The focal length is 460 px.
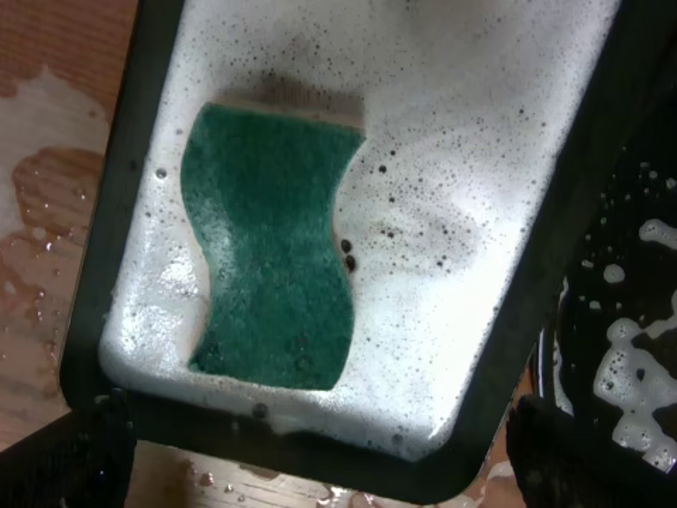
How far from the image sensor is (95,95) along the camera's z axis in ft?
0.644

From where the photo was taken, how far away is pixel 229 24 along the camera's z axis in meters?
0.189

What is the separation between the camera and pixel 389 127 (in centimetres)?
20.4

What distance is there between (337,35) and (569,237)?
13.7 cm

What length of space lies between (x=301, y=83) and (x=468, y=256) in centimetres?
10.9

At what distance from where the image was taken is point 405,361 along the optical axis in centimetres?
22.5

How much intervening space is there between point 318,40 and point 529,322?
0.158 metres

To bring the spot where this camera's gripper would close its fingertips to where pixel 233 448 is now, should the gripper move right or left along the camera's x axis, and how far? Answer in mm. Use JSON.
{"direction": "left", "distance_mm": 43}

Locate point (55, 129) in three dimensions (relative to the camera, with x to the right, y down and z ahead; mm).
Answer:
(-126, -56, 198)

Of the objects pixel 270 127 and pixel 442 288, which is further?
pixel 442 288

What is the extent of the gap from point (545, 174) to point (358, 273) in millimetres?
97

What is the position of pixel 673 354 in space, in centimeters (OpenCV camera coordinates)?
(17.5, 5.3, 24.4)

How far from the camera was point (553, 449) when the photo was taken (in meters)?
0.080

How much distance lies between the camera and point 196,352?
0.196 meters

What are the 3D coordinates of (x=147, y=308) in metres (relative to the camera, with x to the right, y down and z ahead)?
(-0.088, 0.025, 0.206)

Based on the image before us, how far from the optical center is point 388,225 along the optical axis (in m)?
0.212

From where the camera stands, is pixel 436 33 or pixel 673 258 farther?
pixel 673 258

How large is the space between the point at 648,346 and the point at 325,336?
0.173m

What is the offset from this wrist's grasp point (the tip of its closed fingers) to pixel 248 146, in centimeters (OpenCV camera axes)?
(-3.1, -7.6, 8.3)

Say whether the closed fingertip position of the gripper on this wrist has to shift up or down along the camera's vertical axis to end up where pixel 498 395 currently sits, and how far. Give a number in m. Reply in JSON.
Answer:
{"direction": "down", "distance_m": 0.032}

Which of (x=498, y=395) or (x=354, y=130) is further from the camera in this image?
(x=498, y=395)

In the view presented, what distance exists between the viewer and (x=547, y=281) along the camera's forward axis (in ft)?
0.702

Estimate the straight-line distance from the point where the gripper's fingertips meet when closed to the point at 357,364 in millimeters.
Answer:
129

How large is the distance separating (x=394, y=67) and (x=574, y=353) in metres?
0.169

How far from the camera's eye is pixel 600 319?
0.775 ft
